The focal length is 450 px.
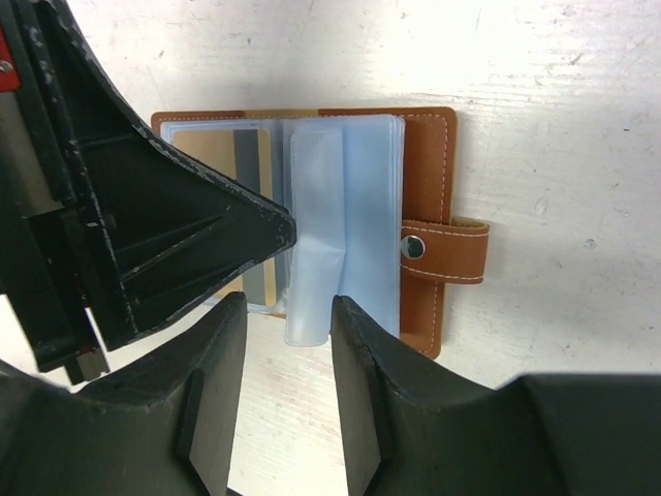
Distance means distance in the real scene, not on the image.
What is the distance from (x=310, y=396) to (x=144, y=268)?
5.30 inches

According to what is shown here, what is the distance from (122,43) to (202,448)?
0.233m

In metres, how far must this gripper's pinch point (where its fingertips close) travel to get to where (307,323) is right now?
0.056

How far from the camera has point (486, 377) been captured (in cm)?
20.0

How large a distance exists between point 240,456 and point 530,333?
0.628 ft

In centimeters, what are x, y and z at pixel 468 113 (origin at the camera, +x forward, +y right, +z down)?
(17.6, 5.3, -5.2)

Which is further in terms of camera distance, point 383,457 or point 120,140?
point 120,140

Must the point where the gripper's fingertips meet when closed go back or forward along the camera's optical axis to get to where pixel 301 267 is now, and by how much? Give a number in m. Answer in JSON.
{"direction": "forward", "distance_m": 0.046}

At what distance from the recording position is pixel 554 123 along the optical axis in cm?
16.6

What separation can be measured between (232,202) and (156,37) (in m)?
0.125

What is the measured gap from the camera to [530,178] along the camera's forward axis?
0.569 ft

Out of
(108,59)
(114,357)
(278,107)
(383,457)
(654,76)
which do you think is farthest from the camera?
(114,357)

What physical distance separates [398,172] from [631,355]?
0.365ft

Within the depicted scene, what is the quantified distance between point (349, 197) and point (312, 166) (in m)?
0.020

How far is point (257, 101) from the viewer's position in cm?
21.1

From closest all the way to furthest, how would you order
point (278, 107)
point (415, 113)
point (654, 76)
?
point (654, 76)
point (415, 113)
point (278, 107)

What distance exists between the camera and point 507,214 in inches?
7.08

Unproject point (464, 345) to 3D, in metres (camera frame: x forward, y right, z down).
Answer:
(0.200, 0.058, 0.043)

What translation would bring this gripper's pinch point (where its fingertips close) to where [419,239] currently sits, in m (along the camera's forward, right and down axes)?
(0.034, 0.050, -0.021)

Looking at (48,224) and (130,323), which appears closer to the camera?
(48,224)

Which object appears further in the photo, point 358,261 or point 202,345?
point 358,261

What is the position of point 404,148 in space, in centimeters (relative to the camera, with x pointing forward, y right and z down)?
(18.4, 2.9, -4.0)

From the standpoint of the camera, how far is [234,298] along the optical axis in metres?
0.136

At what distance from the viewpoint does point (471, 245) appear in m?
0.177

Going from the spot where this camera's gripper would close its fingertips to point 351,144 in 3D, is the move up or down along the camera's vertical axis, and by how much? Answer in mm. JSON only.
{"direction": "up", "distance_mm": 58}

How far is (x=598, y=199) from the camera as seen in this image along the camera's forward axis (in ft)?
0.547

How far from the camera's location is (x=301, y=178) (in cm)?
18.6
